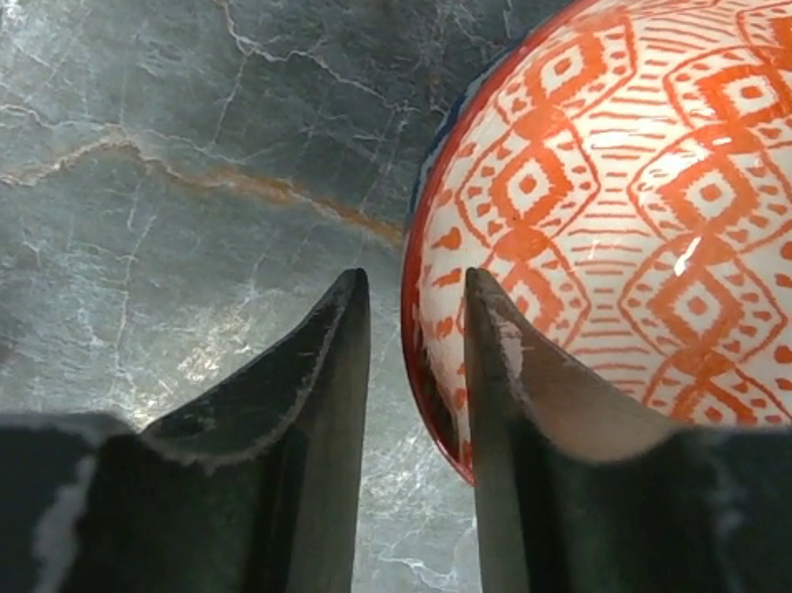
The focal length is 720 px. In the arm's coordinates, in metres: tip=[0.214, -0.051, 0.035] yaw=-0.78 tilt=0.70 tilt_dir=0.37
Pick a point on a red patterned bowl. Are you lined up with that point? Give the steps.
Red patterned bowl: at (678, 171)
Where the gripper would land if lowered vertically: (377, 247)
Error right in the picture ≈ 0.069 m
Error up in the picture ≈ 0.018 m
Picture right, in the arm's axes = (cos(yaw), sin(yaw)) = (cos(-0.78), sin(-0.78)) = (0.711, -0.703)
Picture up, in the arm's axes = (-sin(yaw), cos(yaw)) = (0.703, 0.711)
Move = error right * picture right + error up * picture up = 0.069 * (0.711, -0.703) + 0.018 * (0.703, 0.711) = (0.062, -0.036) m
Goal = tip + move = (0.214, -0.051) + (0.062, -0.036) = (0.276, -0.087) m
Length of the move = sqrt(0.062^2 + (-0.036)^2) = 0.072 m
Lined up (within 0.02 m)? 0.072 >= 0.02, so no
